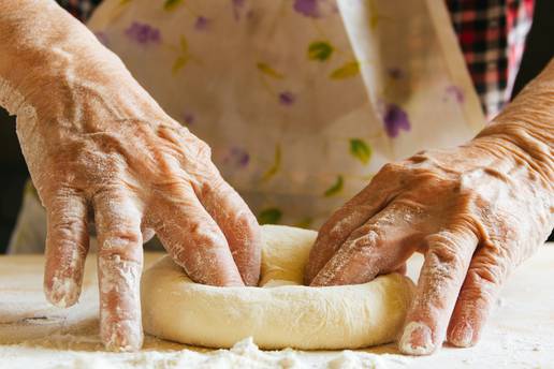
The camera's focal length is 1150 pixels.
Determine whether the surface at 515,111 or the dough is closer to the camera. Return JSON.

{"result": "dough"}

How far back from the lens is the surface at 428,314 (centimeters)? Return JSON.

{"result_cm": 55.2}

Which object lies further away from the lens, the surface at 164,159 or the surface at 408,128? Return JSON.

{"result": "surface at 408,128"}

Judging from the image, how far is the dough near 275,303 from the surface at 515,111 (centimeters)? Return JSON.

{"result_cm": 21.3}

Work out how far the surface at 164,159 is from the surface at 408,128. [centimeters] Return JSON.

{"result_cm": 24.1}

